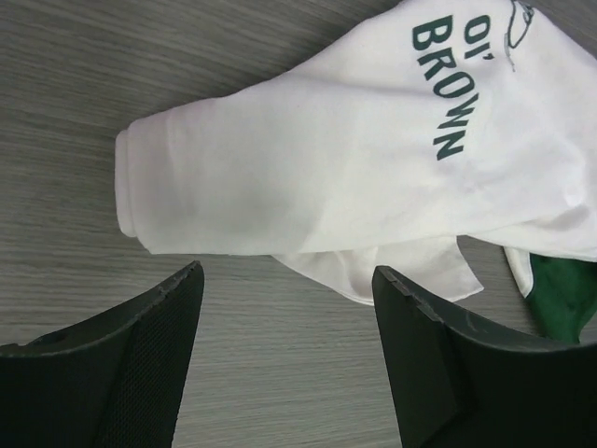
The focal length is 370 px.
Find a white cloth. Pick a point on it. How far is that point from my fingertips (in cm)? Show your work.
Where the fingertips would meet: pixel (291, 271), depth ≈ 14.9 cm
White cloth: pixel (440, 125), depth ≈ 21.4 cm
Ahead = object depth - fingertip depth = 21.4 - 14.9 = 6.5 cm
Right of the fingertips ≈ 8.6 cm
Down from the fingertips ≈ -7.7 cm
Total distance = √(ahead² + right² + down²) = √(6.5² + 8.6² + (-7.7)²) = 13.2 cm
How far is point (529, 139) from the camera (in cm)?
26.4
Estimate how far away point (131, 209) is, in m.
0.172
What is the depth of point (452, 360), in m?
0.077
